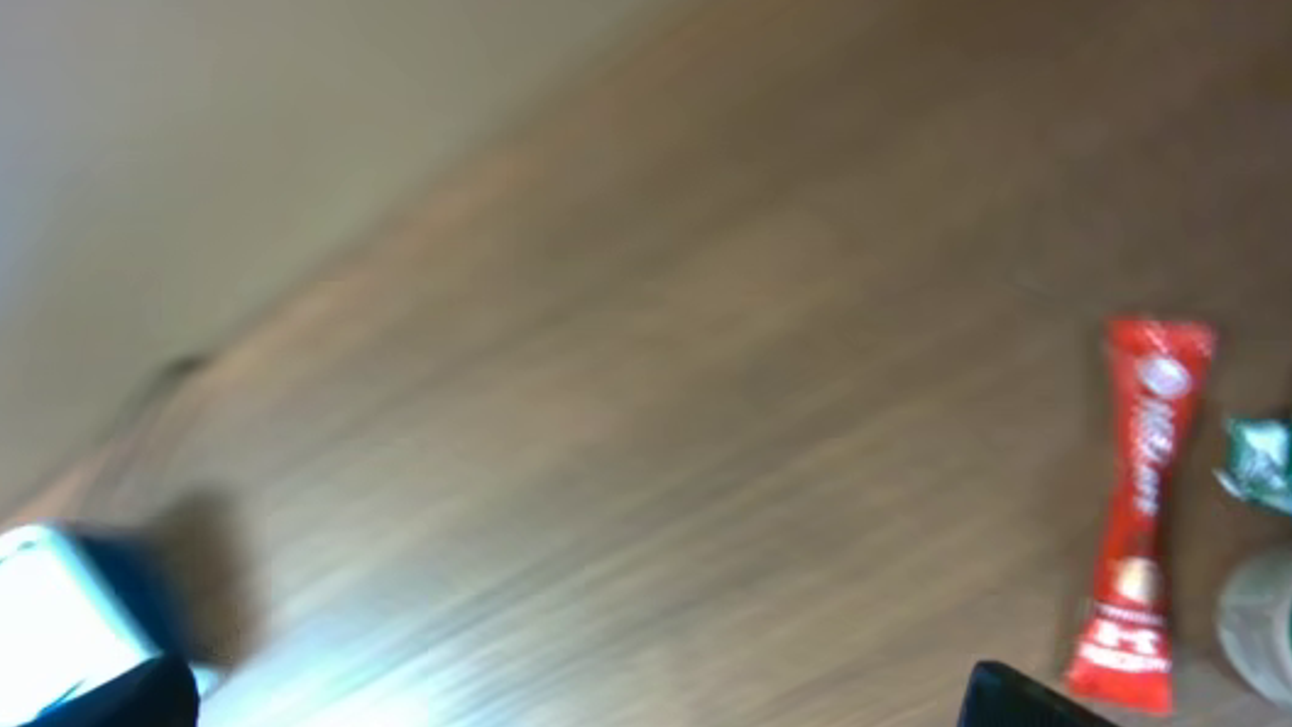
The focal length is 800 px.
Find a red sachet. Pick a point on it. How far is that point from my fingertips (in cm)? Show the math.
Where the fingertips would meet: at (575, 698), depth: about 9.5 cm
Red sachet: at (1158, 351), depth: about 34.0 cm
Ahead = object depth - fingertip depth = 34.0 - 9.5 = 24.5 cm
Right of the fingertips: about 25.2 cm
Down from the fingertips: about -5.9 cm
Total distance = sqrt(ahead^2 + right^2 + down^2) = sqrt(24.5^2 + 25.2^2 + (-5.9)^2) = 35.6 cm
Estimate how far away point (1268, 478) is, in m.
0.311
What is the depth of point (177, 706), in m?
0.091
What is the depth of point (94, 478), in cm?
53.9
